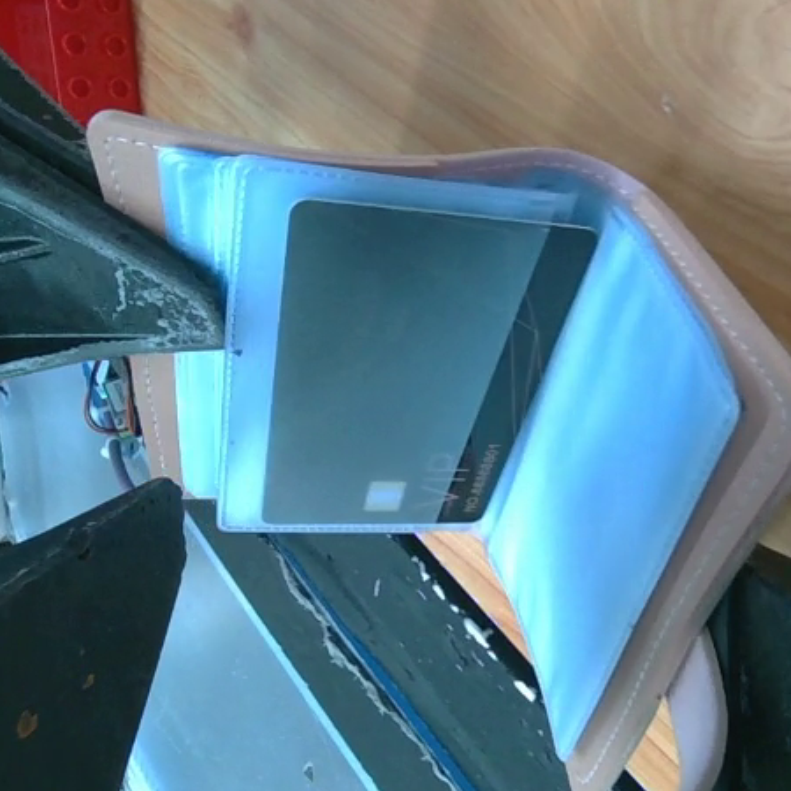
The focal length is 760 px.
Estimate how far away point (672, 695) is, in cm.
11.9
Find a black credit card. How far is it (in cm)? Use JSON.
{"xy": [428, 296], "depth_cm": 13.7}
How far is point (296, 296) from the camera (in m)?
0.134
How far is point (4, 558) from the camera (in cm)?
10.4
